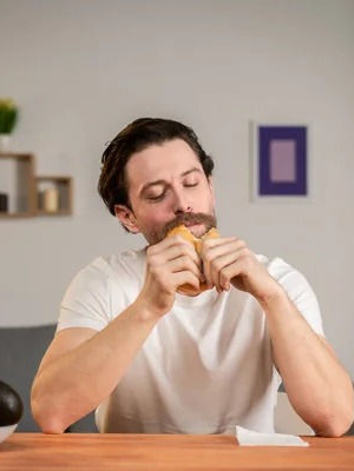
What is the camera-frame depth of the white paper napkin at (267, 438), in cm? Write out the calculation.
Edges: (235, 433), (308, 445)
Real size parallel to the image plane ~ 12.6 cm
Apparent size = sqrt((308 - 235)**2 + (445 - 433)**2) = 74 px
Focal length ~ 830 px
Depth = focal length * real size / apparent size = 830 * 12.6 / 74 = 141.3 cm
